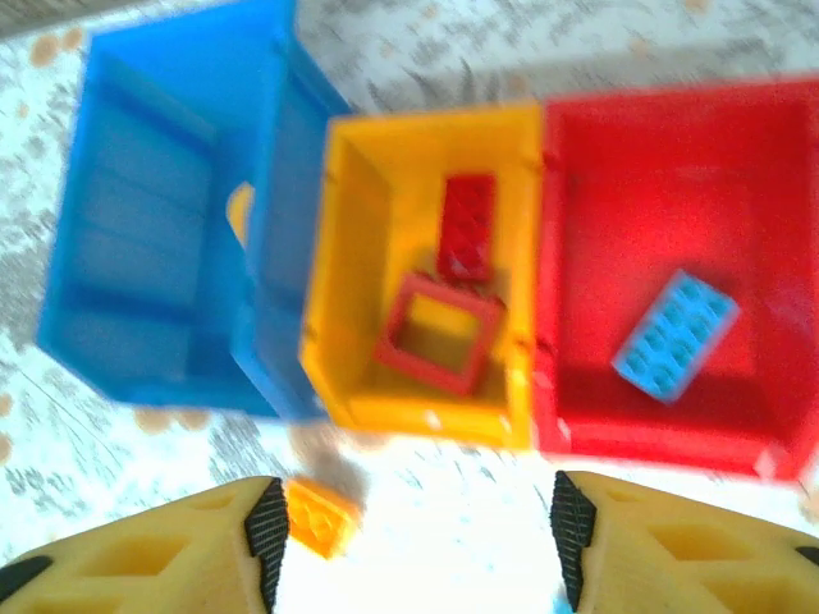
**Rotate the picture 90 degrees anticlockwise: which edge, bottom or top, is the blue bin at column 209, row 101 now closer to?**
bottom

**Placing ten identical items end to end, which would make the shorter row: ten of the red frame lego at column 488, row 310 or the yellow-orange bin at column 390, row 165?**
the red frame lego

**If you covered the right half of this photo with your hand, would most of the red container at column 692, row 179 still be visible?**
no

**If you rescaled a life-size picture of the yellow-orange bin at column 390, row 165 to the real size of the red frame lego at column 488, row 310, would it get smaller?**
yes

